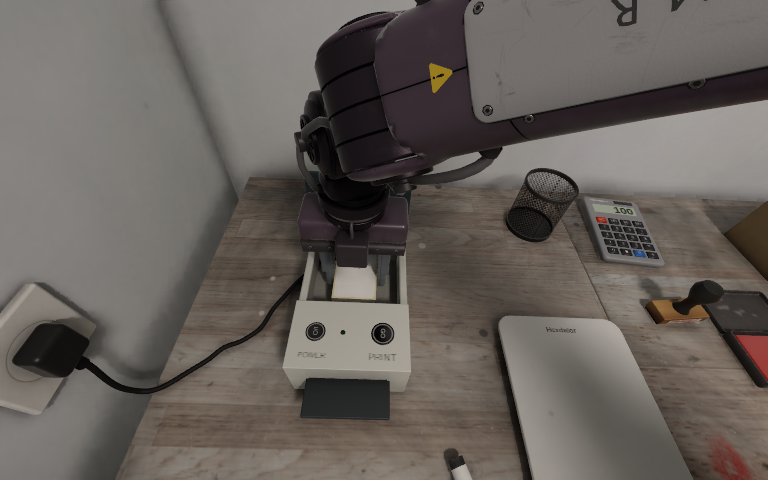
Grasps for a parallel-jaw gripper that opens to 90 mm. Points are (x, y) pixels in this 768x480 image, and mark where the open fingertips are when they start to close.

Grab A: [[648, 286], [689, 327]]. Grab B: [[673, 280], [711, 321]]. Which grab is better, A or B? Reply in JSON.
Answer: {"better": "B", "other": "misses"}

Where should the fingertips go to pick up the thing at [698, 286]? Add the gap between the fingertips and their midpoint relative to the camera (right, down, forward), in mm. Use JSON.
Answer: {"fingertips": [[667, 294], [725, 305]], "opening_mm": 74, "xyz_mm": [428, 82, 438]}

